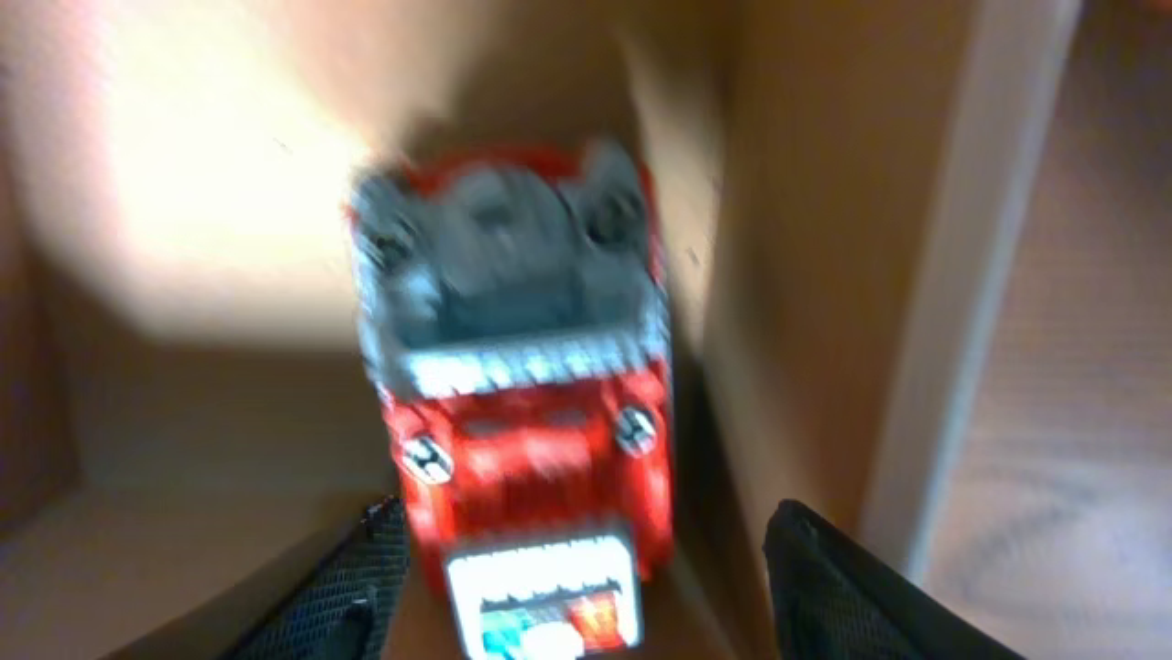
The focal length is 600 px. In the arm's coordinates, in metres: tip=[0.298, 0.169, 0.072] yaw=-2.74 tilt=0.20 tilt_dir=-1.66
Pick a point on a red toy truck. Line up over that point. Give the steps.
Red toy truck: pixel (522, 440)
Where the gripper would land: (570, 481)
Error right in the image ≈ -0.008 m
Error up in the image ≈ 0.009 m
Image right, in the arm's axes = (cos(yaw), sin(yaw)) = (cos(-2.74), sin(-2.74)) = (-0.920, -0.391)
Image up, in the arm's axes = (-sin(yaw), cos(yaw)) = (0.391, -0.920)
Move = error right × image right + error up × image up = -0.008 × (-0.920, -0.391) + 0.009 × (0.391, -0.920) = (0.011, -0.005) m
Target = tip + move = (0.298, 0.169) + (0.011, -0.005) = (0.309, 0.164) m
Distance to move = √(0.011² + (-0.005)²) = 0.012 m
Lined up before the move (within 0.02 m)? 0.012 < 0.02, so yes
